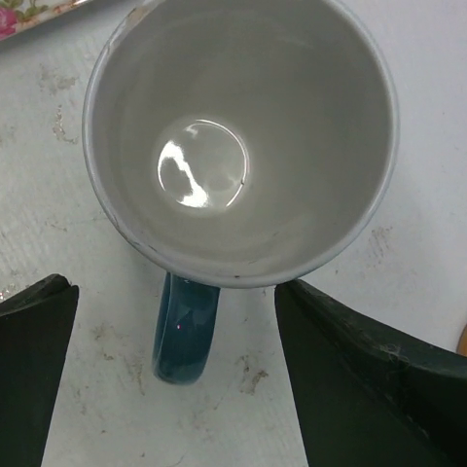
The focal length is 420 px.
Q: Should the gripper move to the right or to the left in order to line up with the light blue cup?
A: Right.
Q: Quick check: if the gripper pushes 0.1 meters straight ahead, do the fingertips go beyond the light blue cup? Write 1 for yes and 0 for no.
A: 1
